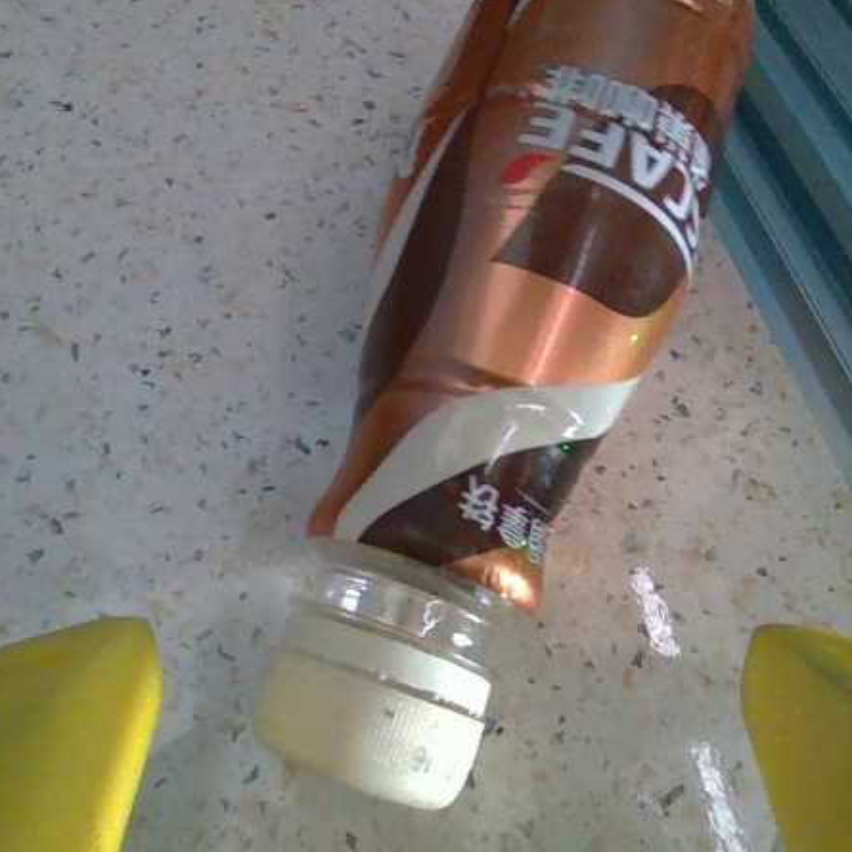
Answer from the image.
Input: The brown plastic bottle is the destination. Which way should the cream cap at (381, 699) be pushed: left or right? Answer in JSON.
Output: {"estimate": "right"}
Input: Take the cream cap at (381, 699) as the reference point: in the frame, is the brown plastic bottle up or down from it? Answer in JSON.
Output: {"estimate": "up"}
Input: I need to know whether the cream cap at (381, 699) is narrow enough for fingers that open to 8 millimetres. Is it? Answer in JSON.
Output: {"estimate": false}
